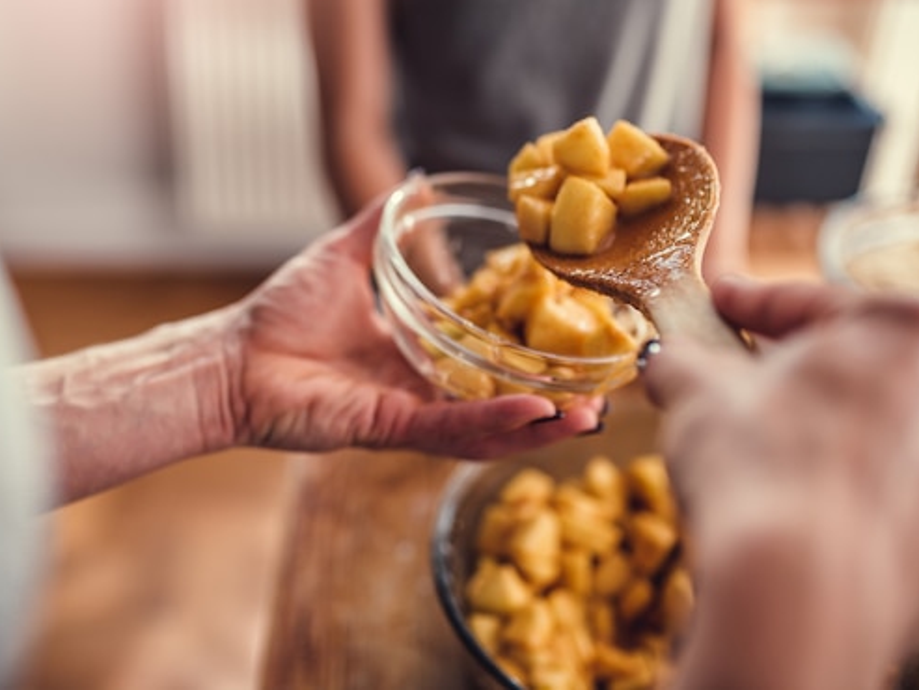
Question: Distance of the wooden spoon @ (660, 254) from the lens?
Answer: around 60.9 centimeters

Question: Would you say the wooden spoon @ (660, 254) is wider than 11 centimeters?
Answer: no

